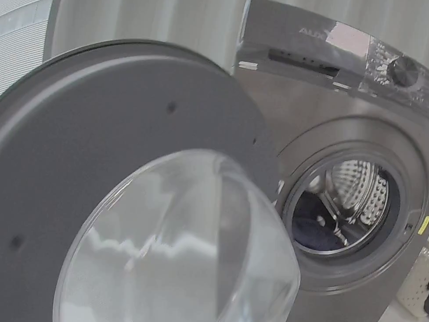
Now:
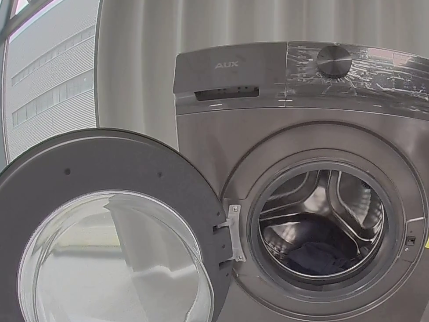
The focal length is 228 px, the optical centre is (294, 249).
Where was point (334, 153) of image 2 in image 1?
[378, 148]
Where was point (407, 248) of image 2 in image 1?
[405, 232]
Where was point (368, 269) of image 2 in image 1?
[367, 248]
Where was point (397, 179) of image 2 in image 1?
[413, 178]
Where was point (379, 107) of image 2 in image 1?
[421, 119]
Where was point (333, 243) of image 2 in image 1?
[316, 218]
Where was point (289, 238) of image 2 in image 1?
hidden
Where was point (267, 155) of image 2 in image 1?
[323, 137]
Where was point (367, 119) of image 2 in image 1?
[410, 127]
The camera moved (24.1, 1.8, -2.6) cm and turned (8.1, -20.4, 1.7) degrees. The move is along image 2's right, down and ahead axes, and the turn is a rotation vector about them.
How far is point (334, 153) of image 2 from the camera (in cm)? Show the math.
Match in image 1: (378, 148)
Lens distortion: too large to triangulate
Depth by eye ≈ 40.2 cm
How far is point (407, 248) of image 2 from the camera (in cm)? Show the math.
Match in image 1: (405, 232)
Lens distortion: too large to triangulate
Depth by eye ≈ 47.8 cm
